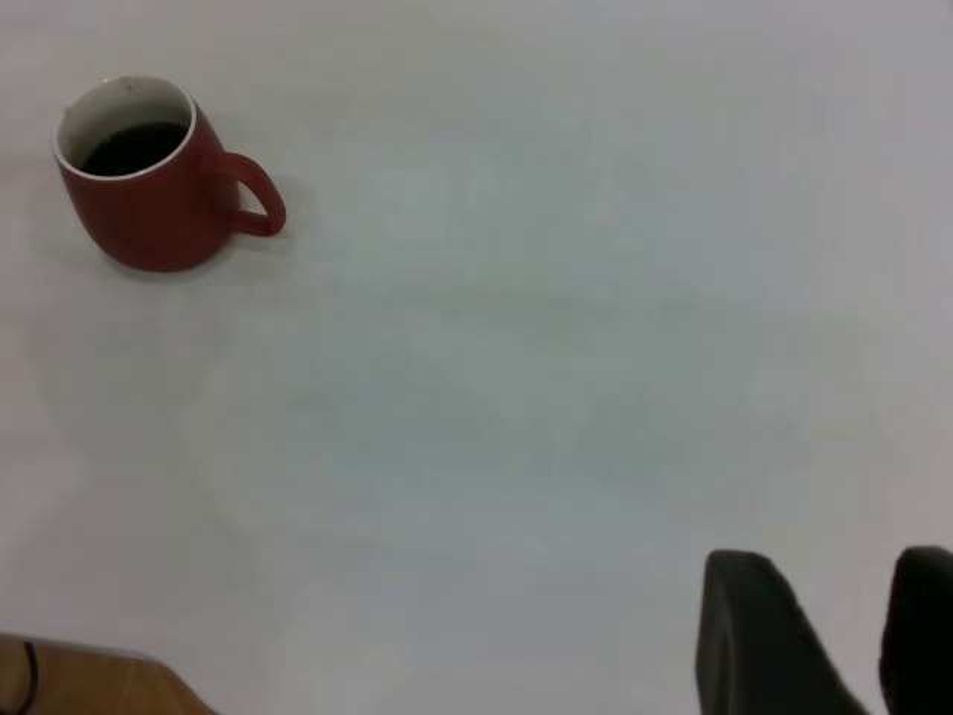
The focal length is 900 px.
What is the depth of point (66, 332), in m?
0.553
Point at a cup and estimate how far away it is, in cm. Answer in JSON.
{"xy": [151, 200], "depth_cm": 51.5}
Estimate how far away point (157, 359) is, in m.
0.544
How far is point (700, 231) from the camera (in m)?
0.596
